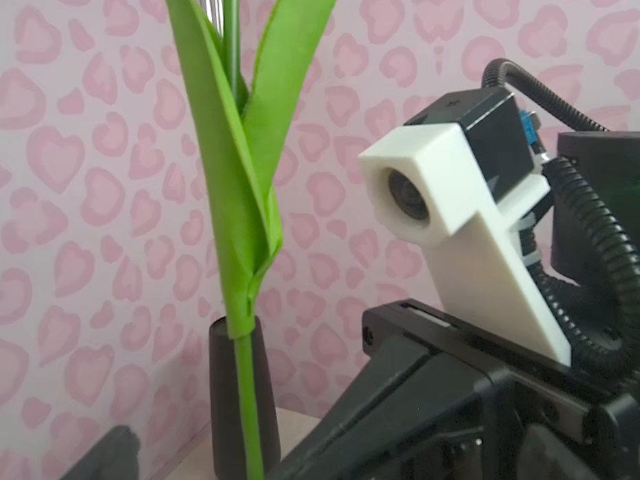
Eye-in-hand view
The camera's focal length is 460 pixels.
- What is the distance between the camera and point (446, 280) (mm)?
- 175 mm
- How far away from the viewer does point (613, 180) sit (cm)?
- 18.2 cm
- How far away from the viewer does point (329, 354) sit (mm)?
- 853 mm
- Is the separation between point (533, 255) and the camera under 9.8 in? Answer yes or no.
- yes
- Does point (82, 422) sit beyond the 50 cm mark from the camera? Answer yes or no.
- yes
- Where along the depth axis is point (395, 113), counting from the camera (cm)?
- 69.5 cm
